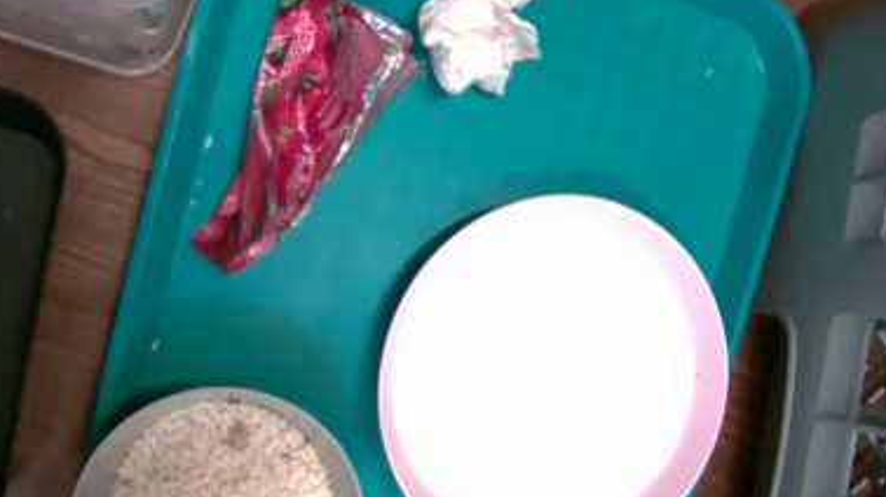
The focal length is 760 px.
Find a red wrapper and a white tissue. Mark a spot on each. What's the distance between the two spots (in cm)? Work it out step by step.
Red wrapper: pixel (296, 116), depth ≈ 32.9 cm
White tissue: pixel (484, 29), depth ≈ 33.6 cm
Gap across the image ≈ 9.2 cm
Depth gap = 33.6 - 32.9 = 0.7 cm
Straight-line distance = sqrt(gap across the image^2 + depth gap^2) = sqrt(9.2^2 + 0.7^2) = 9.2 cm
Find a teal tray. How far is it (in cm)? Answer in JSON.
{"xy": [713, 83], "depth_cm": 39.7}
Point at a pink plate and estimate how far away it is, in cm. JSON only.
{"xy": [551, 380], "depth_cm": 38.9}
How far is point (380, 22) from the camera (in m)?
0.330
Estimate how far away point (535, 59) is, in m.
0.372
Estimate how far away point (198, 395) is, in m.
0.334
